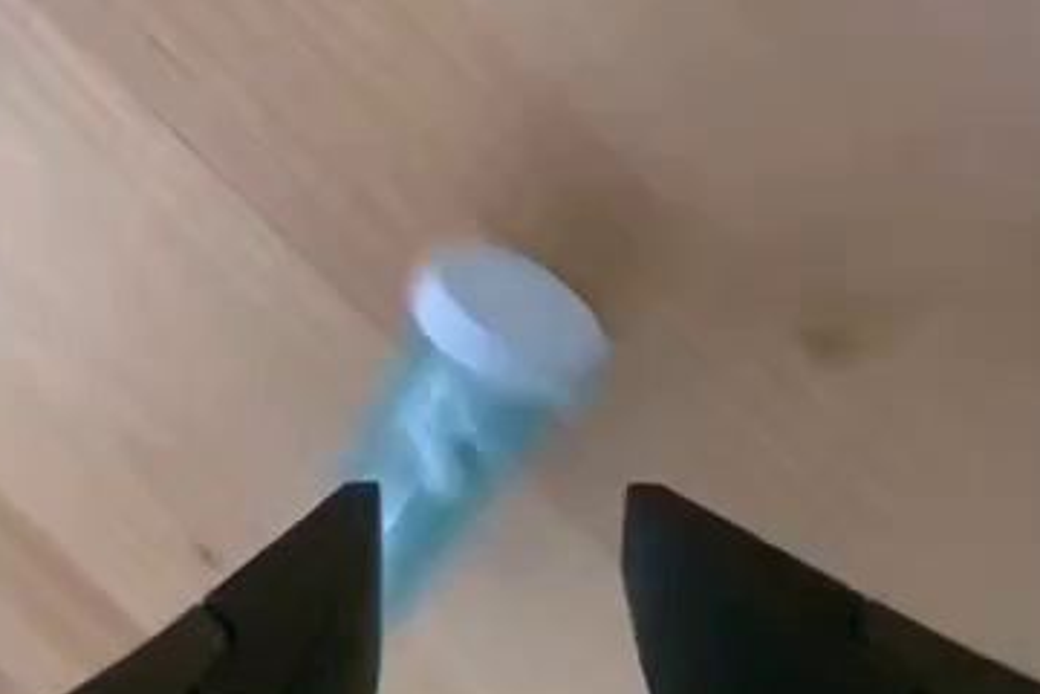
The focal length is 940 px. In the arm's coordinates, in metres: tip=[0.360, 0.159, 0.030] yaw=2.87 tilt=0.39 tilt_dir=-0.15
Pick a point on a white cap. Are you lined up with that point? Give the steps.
White cap: at (498, 310)
Spot straight below the gripper: (594, 393)
Gap right in the image ≈ -0.014 m
Gap up in the image ≈ 0.014 m
Image right, in the arm's axes = (cos(yaw), sin(yaw)) = (cos(2.87), sin(2.87)) = (-0.963, 0.268)
Image up, in the arm's axes = (-sin(yaw), cos(yaw)) = (-0.268, -0.963)
Move = gap right * image right + gap up * image up = -0.014 * (-0.963, 0.268) + 0.014 * (-0.268, -0.963) = (0.010, -0.017) m
New position = tip + move = (0.360, 0.159) + (0.010, -0.017) = (0.370, 0.142) m
Distance to move = sqrt(0.010^2 + (-0.017)^2) = 0.01972 m
Lined up (within 0.02 m)? 0.01972 < 0.02, so yes
